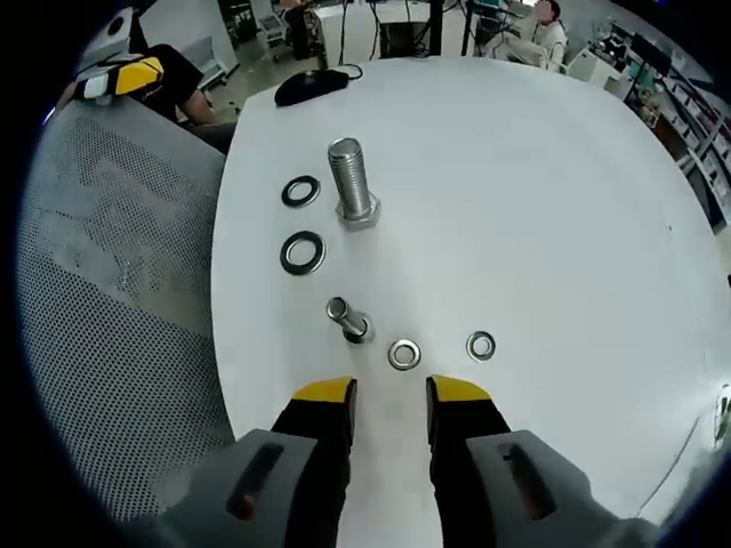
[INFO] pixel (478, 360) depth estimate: 0.134 m
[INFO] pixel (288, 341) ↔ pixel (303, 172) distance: 0.150 m
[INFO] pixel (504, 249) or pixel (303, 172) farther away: Pixel (303, 172)
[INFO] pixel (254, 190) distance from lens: 0.202 m
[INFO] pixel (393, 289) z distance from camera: 0.156 m
